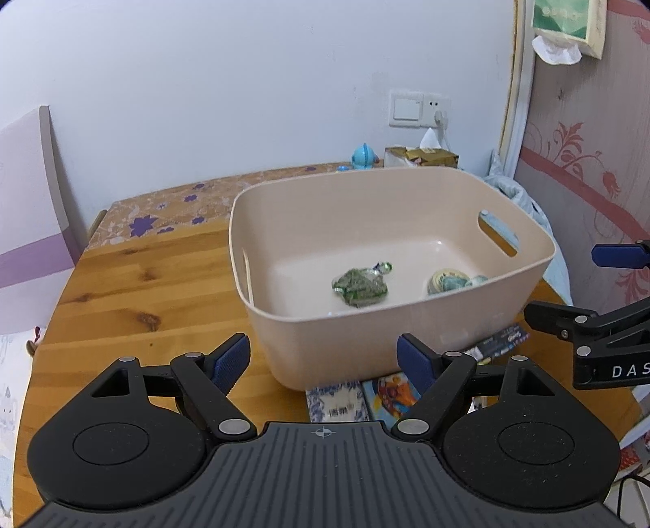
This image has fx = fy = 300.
<question>Which one is deeper in the image, point x=291, y=334 or point x=294, y=281?</question>
<answer>point x=294, y=281</answer>
<question>Which object, point x=98, y=324 or point x=320, y=325, has more distance to the camera?</question>
<answer>point x=98, y=324</answer>
<question>Compare point x=346, y=59 with point x=564, y=381: which one is closer to the camera?</question>
<answer>point x=564, y=381</answer>
<question>the depth at point x=195, y=289?</question>
<answer>36.5 centimetres</answer>
<question>how far between point x=346, y=59 and point x=564, y=381</question>
<answer>68.4 centimetres</answer>
